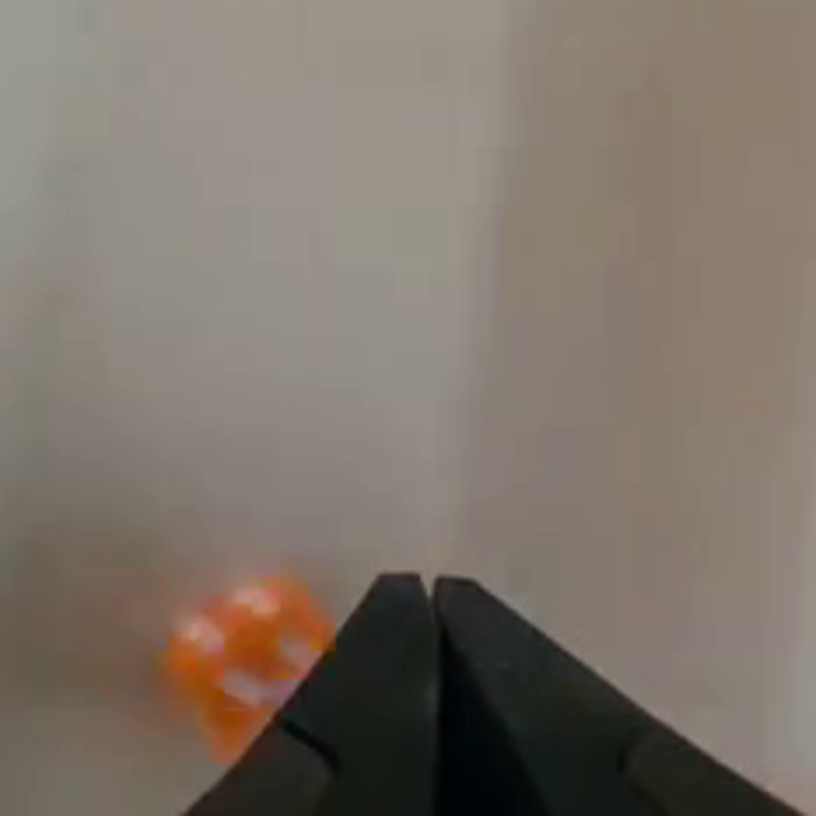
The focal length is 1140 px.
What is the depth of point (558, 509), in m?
0.129
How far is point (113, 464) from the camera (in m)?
0.110
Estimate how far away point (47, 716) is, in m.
0.109
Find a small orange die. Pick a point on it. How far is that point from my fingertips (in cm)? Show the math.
Where the fingertips would meet: pixel (442, 630), depth ≈ 10.9 cm
Small orange die: pixel (232, 653), depth ≈ 11.4 cm
Forward = object depth − fingertip depth = 11.4 − 10.9 = 0.5 cm
Right of the fingertips ≈ -2.0 cm
Down from the fingertips ≈ 0.3 cm
Straight-line distance = √(forward² + right² + down²) = √(0.5² + (-2.0)² + 0.3²) = 2.1 cm
